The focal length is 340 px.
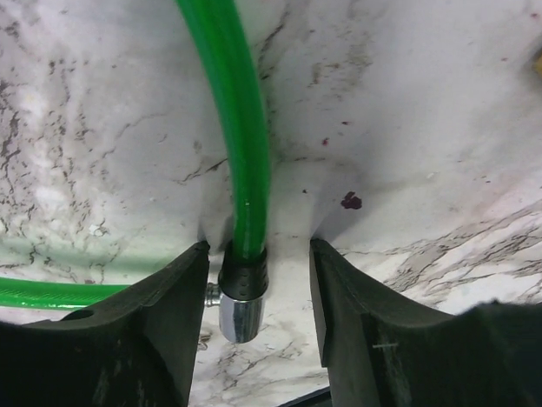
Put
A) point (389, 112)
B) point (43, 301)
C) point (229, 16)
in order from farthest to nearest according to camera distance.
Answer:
point (43, 301)
point (389, 112)
point (229, 16)

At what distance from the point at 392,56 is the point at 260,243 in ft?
0.256

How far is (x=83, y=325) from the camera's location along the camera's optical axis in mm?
66

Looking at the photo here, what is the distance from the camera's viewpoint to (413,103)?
0.330 feet

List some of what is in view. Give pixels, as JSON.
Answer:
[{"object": "green cable", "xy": [228, 124]}]

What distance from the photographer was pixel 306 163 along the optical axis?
0.384 ft

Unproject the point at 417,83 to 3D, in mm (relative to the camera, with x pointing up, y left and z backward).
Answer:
(34, -42, -96)

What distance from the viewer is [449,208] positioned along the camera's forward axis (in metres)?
0.132

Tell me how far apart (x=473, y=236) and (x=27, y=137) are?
0.173 metres

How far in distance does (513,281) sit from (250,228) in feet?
0.460

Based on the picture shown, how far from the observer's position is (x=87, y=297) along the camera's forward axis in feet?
0.496

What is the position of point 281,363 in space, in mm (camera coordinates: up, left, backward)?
(-118, -8, -249)

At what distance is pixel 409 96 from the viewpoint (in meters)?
0.099

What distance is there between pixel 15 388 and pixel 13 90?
0.091 meters

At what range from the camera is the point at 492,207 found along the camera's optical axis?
131 millimetres

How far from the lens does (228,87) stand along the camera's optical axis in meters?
0.093

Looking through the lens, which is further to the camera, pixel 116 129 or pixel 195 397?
pixel 195 397

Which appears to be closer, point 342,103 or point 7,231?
point 342,103
